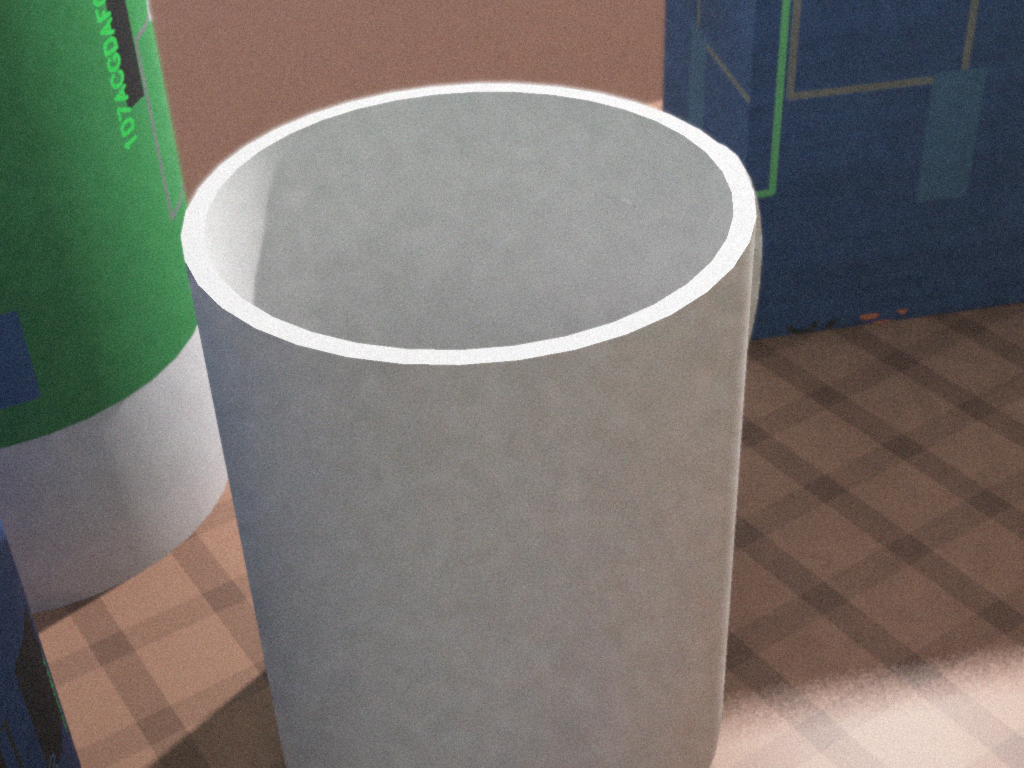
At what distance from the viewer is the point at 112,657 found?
0.882 ft

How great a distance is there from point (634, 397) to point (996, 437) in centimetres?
16.3

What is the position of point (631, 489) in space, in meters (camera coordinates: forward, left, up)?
(0.185, -0.015, -0.014)

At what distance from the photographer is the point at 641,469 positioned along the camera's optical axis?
184 mm

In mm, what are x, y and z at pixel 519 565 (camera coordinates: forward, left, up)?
(186, -1, -23)

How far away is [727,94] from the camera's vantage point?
32.2 centimetres

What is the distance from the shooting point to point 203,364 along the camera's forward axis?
0.957 ft

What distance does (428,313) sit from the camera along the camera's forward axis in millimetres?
250

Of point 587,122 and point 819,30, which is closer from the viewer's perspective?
point 587,122

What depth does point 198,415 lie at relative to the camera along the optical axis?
29.1cm

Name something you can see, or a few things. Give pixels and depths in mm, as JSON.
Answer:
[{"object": "mug", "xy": [484, 475], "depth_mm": 176}]

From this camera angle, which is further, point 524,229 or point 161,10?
point 161,10

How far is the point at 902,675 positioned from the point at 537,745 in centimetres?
8.4

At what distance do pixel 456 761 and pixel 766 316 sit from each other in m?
0.17

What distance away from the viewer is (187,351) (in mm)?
283

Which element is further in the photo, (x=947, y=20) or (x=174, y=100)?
(x=174, y=100)

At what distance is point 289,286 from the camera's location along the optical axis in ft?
0.75
